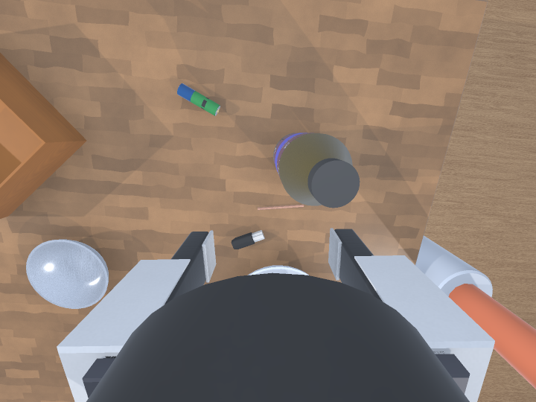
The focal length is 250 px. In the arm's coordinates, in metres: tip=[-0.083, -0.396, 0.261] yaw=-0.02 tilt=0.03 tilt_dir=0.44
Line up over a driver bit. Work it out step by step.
Driver bit: pixel (280, 207)
Where the gripper would land: (265, 178)
Offset right in the image ≈ 0.020 m
Offset up in the image ≈ -0.041 m
Image right, in the arm's axes = (cos(yaw), sin(yaw)) = (cos(-0.02), sin(-0.02)) = (1.000, -0.020)
Image up, in the arm's axes = (-sin(yaw), cos(yaw)) = (0.020, 1.000)
Move = offset right * image right + offset up * image up = 0.020 * (1.000, -0.020) + (-0.041) * (0.020, 1.000) = (0.019, -0.041) m
New position = tip + move = (-0.083, -0.396) + (0.019, -0.041) = (-0.064, -0.437) m
Distance to move = sqrt(0.019^2 + (-0.041)^2) = 0.045 m
Lined up already (within 0.02 m)? 0.045 >= 0.02, so no
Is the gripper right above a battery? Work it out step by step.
Battery: pixel (198, 99)
Where the gripper would land: (265, 178)
Offset right in the image ≈ -0.077 m
Offset up in the image ≈ 0.099 m
Image right, in the arm's axes = (cos(yaw), sin(yaw)) = (cos(-0.02), sin(-0.02)) = (1.000, -0.020)
Image up, in the arm's axes = (-sin(yaw), cos(yaw)) = (0.020, 1.000)
Move = offset right * image right + offset up * image up = -0.077 * (1.000, -0.020) + 0.099 * (0.020, 1.000) = (-0.075, 0.101) m
New position = tip + move = (-0.083, -0.396) + (-0.075, 0.101) = (-0.158, -0.295) m
Distance to move = sqrt((-0.075)^2 + 0.101^2) = 0.126 m
Lined up (within 0.02 m)? 0.126 >= 0.02, so no
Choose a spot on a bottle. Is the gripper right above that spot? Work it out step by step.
Bottle: pixel (324, 176)
Where the gripper would land: (265, 178)
Offset right in the image ≈ 0.034 m
Offset up in the image ≈ 0.034 m
Image right, in the arm's axes = (cos(yaw), sin(yaw)) = (cos(-0.02), sin(-0.02)) = (1.000, -0.020)
Image up, in the arm's axes = (-sin(yaw), cos(yaw)) = (0.020, 1.000)
Move = offset right * image right + offset up * image up = 0.034 * (1.000, -0.020) + 0.034 * (0.020, 1.000) = (0.035, 0.033) m
New position = tip + move = (-0.083, -0.396) + (0.035, 0.033) = (-0.048, -0.363) m
Distance to move = sqrt(0.035^2 + 0.033^2) = 0.048 m
Lined up (within 0.02 m)? 0.048 >= 0.02, so no
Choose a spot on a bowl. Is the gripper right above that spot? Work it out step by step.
Bowl: pixel (68, 273)
Where the gripper would land: (265, 178)
Offset right in the image ≈ -0.291 m
Offset up in the image ≈ -0.132 m
Image right, in the arm's axes = (cos(yaw), sin(yaw)) = (cos(-0.02), sin(-0.02)) = (1.000, -0.020)
Image up, in the arm's axes = (-sin(yaw), cos(yaw)) = (0.020, 1.000)
Move = offset right * image right + offset up * image up = -0.291 * (1.000, -0.020) + (-0.132) * (0.020, 1.000) = (-0.294, -0.126) m
New position = tip + move = (-0.083, -0.396) + (-0.294, -0.126) = (-0.377, -0.522) m
Distance to move = sqrt((-0.294)^2 + (-0.126)^2) = 0.320 m
Lined up (within 0.02 m)? 0.320 >= 0.02, so no
